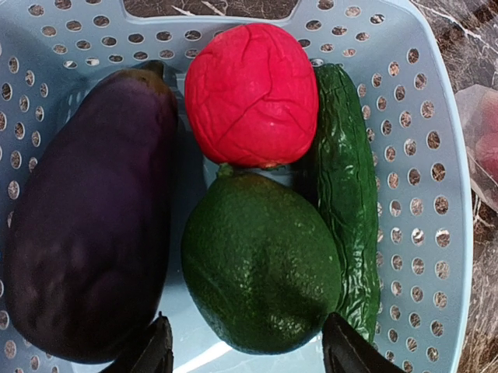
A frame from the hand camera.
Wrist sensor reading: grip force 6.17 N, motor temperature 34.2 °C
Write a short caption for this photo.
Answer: Colourful vegetables in a pale blue basket
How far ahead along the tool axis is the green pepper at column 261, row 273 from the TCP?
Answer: Approximately 0.006 m.
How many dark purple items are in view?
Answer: One
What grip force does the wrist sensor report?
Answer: 6.17 N
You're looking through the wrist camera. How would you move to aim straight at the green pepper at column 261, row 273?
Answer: Right 0.004 m, then up 0.025 m.
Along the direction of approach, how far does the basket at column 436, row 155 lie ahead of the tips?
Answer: Approximately 0.035 m.
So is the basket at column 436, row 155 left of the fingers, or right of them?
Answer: Right.
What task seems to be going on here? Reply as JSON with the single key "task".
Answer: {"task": "picking up or placing vegetables in a basket"}
